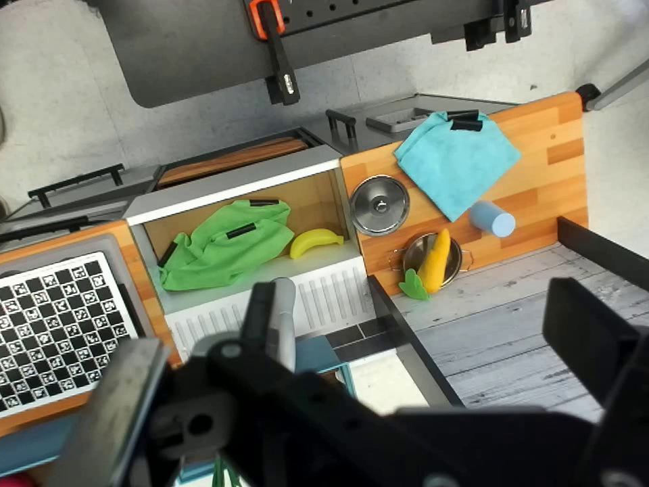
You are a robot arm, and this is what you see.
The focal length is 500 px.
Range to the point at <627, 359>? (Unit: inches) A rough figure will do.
4 inches
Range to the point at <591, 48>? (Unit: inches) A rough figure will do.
52 inches
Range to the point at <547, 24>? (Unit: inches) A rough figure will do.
50 inches
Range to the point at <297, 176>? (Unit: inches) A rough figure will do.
30 inches
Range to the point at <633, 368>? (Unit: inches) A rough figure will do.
4 inches
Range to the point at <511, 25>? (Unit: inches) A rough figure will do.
23 inches
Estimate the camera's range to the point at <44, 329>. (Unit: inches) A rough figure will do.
28 inches
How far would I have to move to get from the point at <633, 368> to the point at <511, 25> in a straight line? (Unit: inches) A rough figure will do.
23 inches
